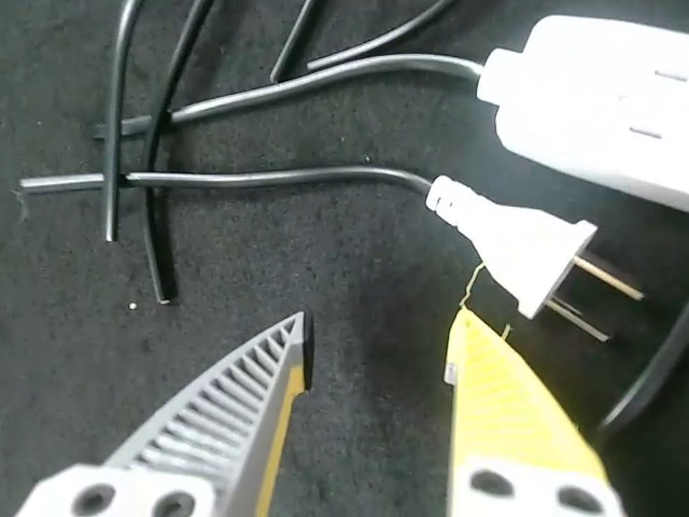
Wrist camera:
Pixel (x=155, y=136) appears at a camera distance of 15.5 centimetres.
Of pixel (x=632, y=221) and pixel (x=62, y=393), the lower depth value goes to pixel (x=632, y=221).
Pixel (x=81, y=71) appears at a camera distance of 17.4 centimetres.
In the comparison between pixel (x=656, y=246) and pixel (x=291, y=481), the closer to the camera is pixel (x=656, y=246).
In camera coordinates, pixel (x=146, y=73) has a depth of 16.5 centimetres.
